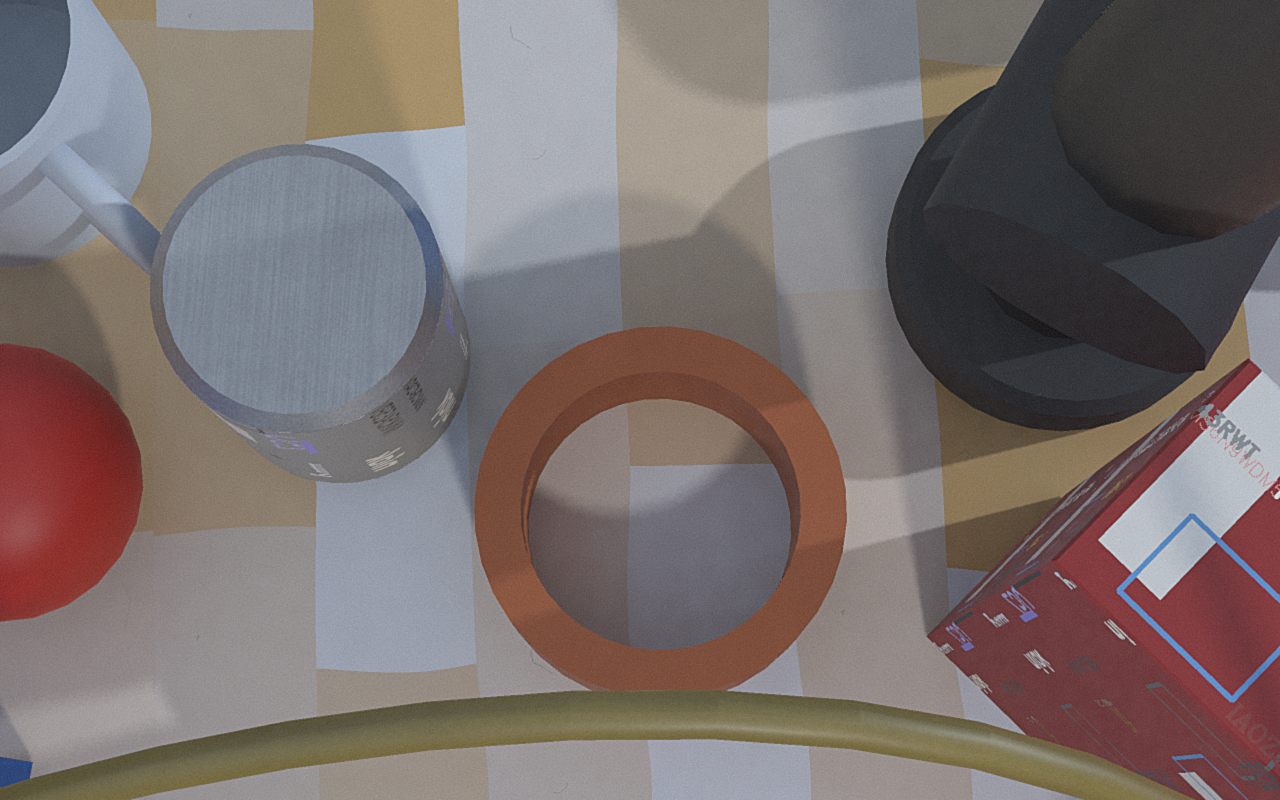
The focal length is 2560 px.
[request] Tell me the distance from the viewpoint to the can at (312,312).
[reply] 25.2 inches
[request] Depth comparison between the point at (197,63) and the point at (1187,355): which is farther?
[reply] The point at (197,63)
[request] Estimate the depth separation of the point at (629,66) relative to the point at (244,209).
[reply] 4.7 inches
